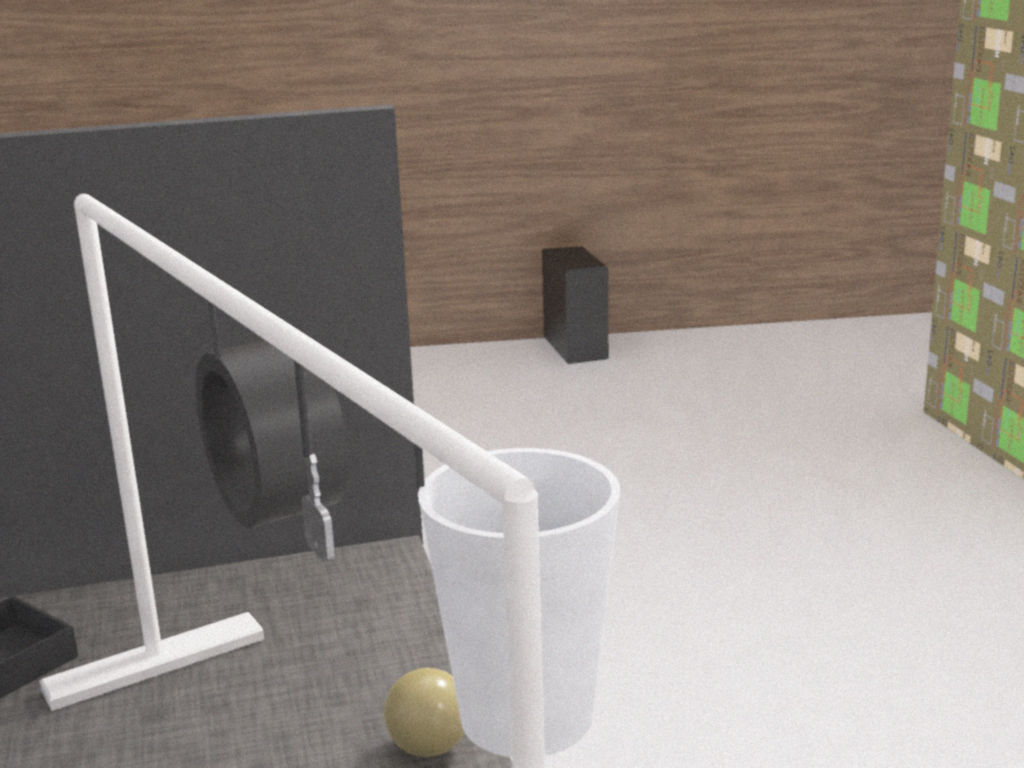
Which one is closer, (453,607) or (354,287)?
(453,607)

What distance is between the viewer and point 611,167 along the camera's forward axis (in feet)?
11.455

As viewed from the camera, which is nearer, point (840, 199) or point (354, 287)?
point (354, 287)

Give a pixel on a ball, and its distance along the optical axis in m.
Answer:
[424,713], 0.823 m

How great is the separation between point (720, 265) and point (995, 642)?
1676mm

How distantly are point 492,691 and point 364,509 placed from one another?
705mm

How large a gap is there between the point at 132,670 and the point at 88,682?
31 mm

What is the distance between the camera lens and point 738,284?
11.979 ft

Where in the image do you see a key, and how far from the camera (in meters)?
[317, 516], 0.585 meters

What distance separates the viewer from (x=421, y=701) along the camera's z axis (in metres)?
0.826

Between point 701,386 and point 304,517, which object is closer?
point 304,517

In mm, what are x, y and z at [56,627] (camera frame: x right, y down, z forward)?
(-346, 185, 980)

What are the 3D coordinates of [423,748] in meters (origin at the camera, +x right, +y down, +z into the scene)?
(-0.057, 0.234, 0.829)

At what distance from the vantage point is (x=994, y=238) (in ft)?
8.862

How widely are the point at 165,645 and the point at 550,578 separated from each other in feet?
1.957

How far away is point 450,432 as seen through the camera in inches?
17.81

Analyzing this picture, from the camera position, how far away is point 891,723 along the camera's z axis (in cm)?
195.6

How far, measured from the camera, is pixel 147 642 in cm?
94.8

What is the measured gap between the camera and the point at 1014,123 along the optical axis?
8.495 feet
